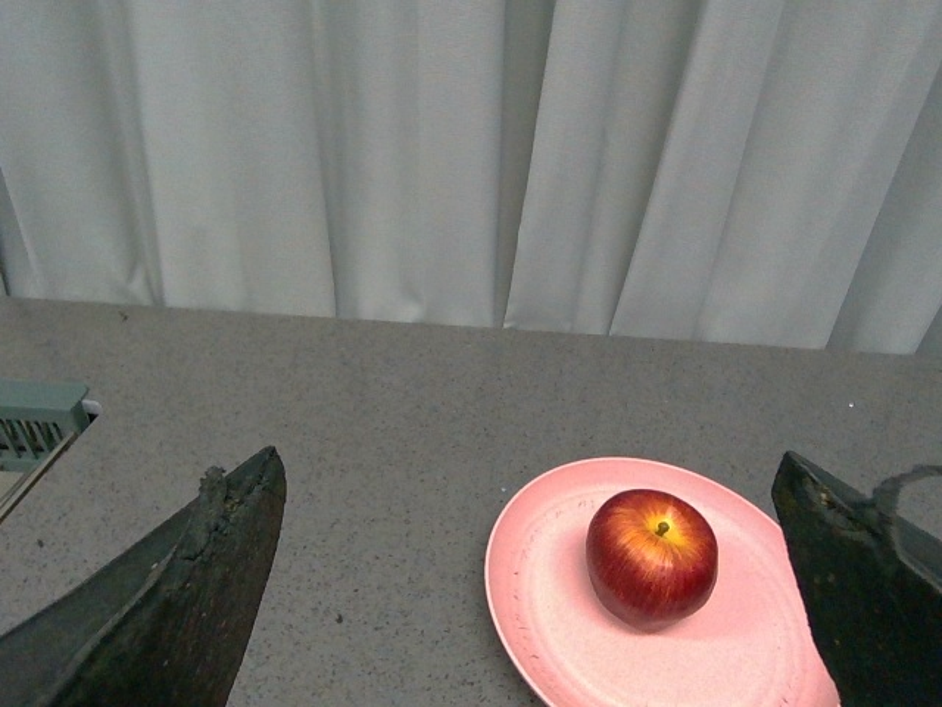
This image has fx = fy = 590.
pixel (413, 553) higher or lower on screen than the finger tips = lower
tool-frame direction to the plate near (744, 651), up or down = down
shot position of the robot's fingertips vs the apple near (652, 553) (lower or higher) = higher
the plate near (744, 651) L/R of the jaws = right
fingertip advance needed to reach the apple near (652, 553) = 16 cm
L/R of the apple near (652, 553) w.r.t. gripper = right
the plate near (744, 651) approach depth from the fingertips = 14 cm
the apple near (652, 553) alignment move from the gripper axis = 10 cm to the right / 20 cm down
